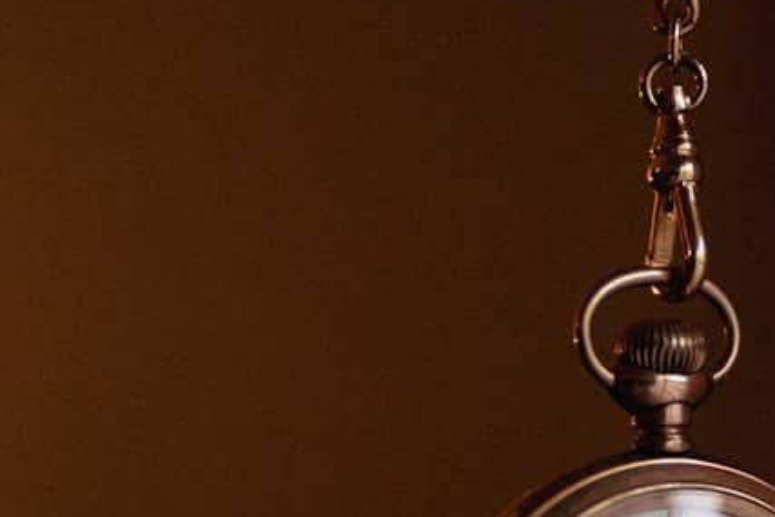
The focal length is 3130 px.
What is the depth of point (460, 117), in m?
0.390
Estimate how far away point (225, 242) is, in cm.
38.0
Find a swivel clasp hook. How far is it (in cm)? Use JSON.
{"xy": [674, 193], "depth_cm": 31.5}
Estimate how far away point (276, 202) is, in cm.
38.2
